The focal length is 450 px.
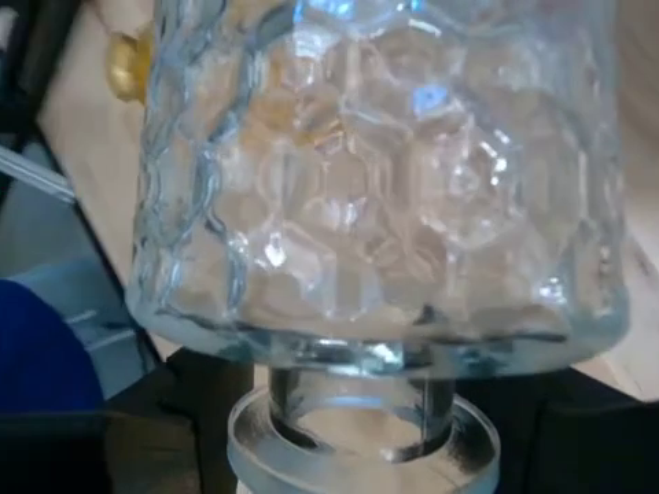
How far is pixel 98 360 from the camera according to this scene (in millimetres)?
521

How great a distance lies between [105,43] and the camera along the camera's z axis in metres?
0.41

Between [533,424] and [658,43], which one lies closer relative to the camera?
[533,424]

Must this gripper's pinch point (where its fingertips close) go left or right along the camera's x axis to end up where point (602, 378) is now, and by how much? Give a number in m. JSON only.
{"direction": "right", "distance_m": 0.146}

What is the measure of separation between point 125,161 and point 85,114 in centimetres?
7.9

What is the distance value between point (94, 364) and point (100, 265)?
0.395 ft

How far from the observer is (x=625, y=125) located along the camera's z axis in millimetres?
219

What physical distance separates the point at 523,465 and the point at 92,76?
1.657 feet

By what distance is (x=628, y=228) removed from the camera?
0.23 meters

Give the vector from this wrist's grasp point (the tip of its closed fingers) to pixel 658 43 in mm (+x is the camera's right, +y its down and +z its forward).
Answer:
(142, -109, 96)

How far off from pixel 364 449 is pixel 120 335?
0.53 m

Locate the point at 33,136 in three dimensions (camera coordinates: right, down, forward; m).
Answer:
(-0.366, -0.137, 0.524)

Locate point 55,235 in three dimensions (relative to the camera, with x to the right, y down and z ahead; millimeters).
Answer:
(-362, -15, 563)

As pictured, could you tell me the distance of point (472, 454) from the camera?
7.8 cm

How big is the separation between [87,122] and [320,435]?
496mm

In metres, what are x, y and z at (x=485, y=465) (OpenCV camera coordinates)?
(0.025, 0.036, 0.074)

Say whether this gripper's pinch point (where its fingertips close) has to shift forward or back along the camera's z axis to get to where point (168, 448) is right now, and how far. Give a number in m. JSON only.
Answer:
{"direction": "back", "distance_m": 0.060}

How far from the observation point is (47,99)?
1.637 feet

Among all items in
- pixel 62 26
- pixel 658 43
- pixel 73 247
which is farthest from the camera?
pixel 73 247

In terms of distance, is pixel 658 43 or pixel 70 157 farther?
pixel 70 157

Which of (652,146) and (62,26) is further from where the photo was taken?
(62,26)

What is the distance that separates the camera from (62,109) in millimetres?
485

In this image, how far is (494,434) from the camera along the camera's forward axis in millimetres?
75

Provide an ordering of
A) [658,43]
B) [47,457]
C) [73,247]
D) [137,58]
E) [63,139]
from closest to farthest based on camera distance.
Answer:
[47,457]
[658,43]
[137,58]
[63,139]
[73,247]

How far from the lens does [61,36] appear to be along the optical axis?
0.44m

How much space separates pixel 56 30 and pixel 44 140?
0.483 feet

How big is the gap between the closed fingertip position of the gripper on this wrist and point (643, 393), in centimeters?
21.8
